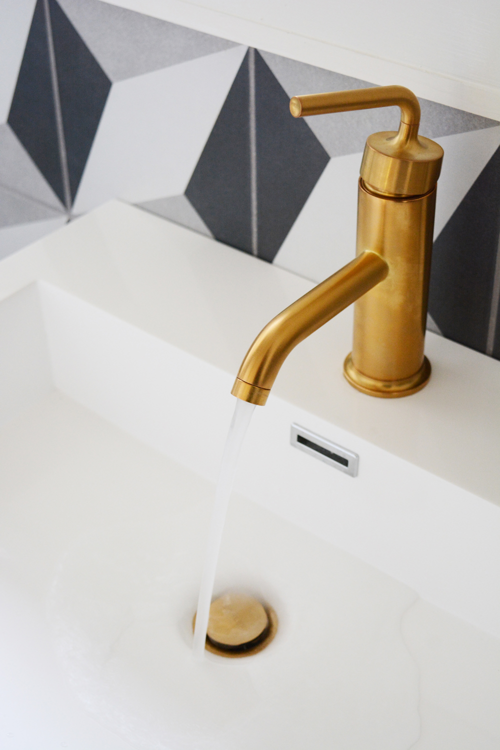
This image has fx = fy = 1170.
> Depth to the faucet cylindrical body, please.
Looks like 76.1cm.
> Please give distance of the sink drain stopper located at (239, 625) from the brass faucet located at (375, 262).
The distance is about 26.7cm.
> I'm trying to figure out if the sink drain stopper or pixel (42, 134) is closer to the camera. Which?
The sink drain stopper is closer.
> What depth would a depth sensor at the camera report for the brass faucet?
I'd estimate 74.3cm.
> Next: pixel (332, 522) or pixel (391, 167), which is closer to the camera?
Pixel (391, 167).
